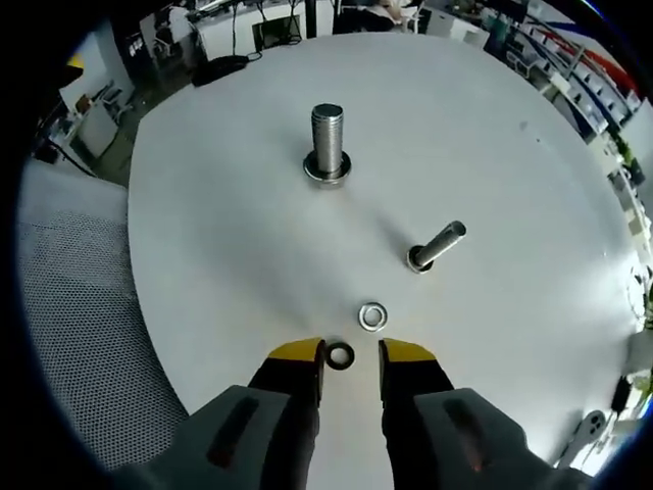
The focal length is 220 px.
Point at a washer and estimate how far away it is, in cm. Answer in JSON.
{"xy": [370, 306], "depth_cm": 13.4}
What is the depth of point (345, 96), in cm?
21.1
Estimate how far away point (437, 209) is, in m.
0.162
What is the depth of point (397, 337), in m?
0.128
